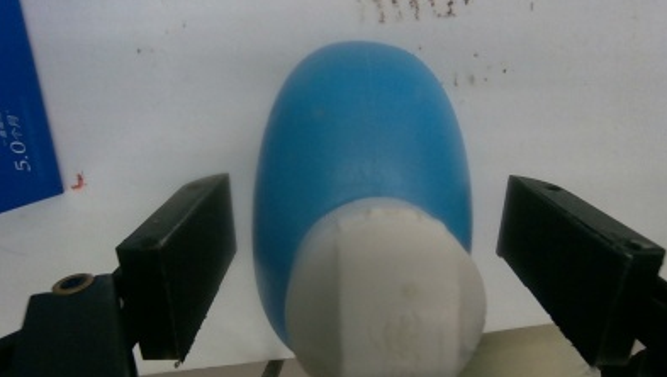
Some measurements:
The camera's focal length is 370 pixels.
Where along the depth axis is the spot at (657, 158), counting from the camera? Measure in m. 0.256 m.
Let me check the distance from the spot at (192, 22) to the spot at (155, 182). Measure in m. 0.103 m.
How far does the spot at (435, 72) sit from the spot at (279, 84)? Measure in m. 0.100 m.
